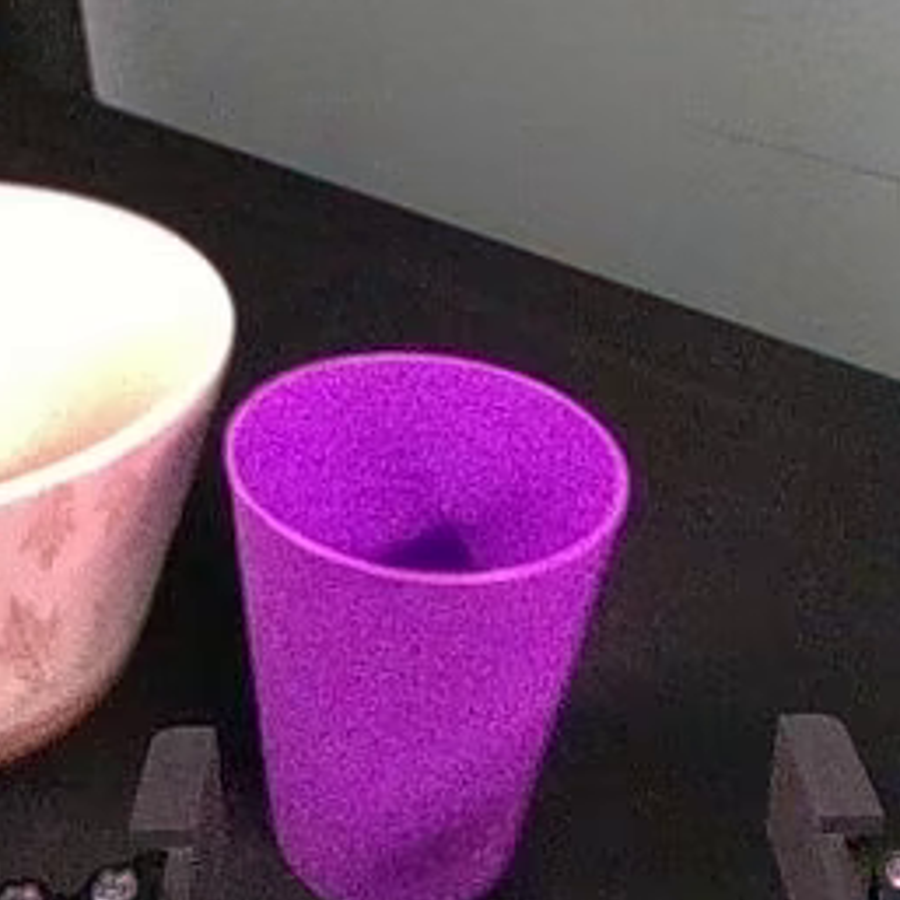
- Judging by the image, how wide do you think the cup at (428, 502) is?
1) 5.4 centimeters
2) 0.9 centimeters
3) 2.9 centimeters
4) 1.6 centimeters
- 1)
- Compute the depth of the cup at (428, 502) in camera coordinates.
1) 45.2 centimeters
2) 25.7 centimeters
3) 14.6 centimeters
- 2)
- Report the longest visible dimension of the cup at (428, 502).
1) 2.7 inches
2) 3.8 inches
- 2)
